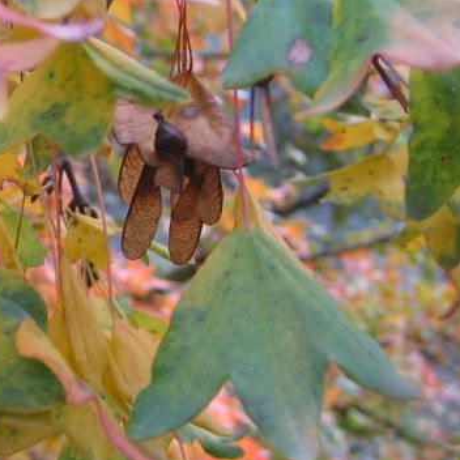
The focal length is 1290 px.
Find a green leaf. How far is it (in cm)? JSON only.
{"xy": [258, 348], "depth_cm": 24.0}
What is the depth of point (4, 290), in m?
0.255
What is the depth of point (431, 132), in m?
0.241
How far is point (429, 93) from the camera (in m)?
0.241
